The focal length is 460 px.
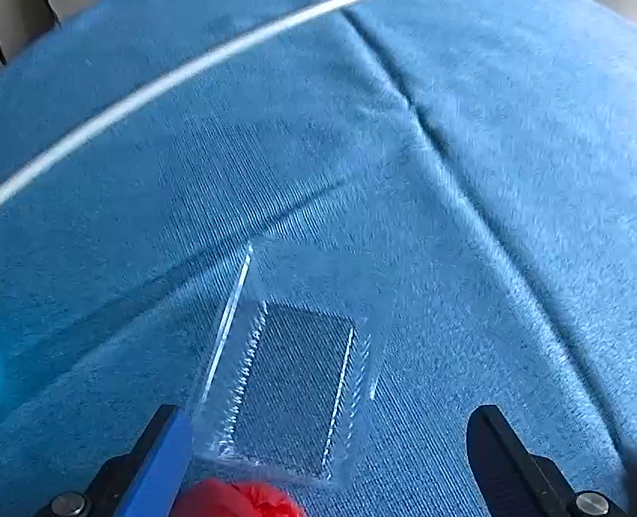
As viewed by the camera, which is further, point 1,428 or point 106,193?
point 106,193

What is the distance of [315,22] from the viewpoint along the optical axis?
0.304 meters

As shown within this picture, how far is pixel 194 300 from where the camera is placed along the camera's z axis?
19.1 centimetres

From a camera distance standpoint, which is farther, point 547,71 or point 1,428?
point 547,71

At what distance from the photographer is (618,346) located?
0.187 m

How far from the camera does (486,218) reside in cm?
22.0

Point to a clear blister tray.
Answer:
(289, 385)

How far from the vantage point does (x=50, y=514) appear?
2.59 inches

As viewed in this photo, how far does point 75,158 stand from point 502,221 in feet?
0.762

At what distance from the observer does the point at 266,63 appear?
10.85 inches

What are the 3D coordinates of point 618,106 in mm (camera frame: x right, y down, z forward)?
(229, -122, 287)

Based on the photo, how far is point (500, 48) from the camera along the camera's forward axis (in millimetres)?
306

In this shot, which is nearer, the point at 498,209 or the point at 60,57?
the point at 498,209

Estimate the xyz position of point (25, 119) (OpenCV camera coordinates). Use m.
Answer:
(-0.191, -0.095, 0.249)

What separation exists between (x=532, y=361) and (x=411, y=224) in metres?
0.085

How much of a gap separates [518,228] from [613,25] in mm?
345

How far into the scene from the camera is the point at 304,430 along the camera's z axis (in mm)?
165

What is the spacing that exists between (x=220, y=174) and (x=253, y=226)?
0.037 metres
